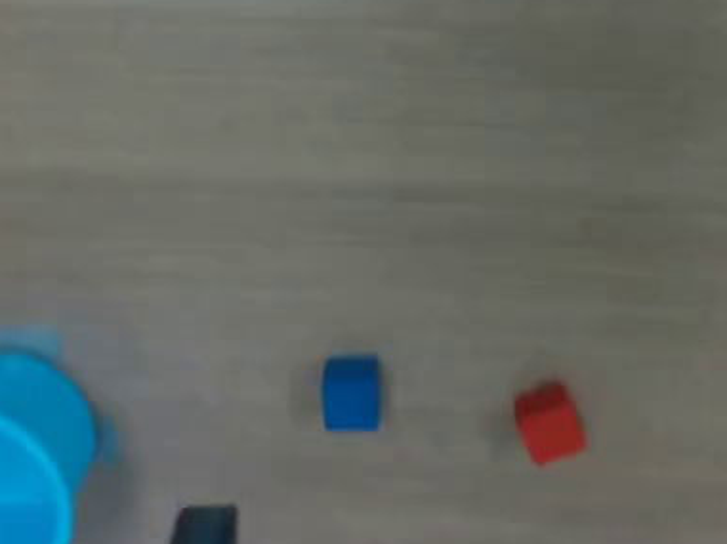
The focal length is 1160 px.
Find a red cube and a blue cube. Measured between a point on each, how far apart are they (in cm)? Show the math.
Red cube: pixel (546, 413), depth ≈ 53.5 cm
Blue cube: pixel (352, 375), depth ≈ 54.3 cm
Offset in the image plane ≈ 9.0 cm
Depth offset = 54.3 − 53.5 = 0.8 cm
Straight-line distance = √(offset in the image plane² + depth offset²) = √(9.0² + 0.8²) = 9.0 cm
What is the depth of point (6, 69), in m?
0.533
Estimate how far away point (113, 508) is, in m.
0.589
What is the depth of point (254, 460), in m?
0.578
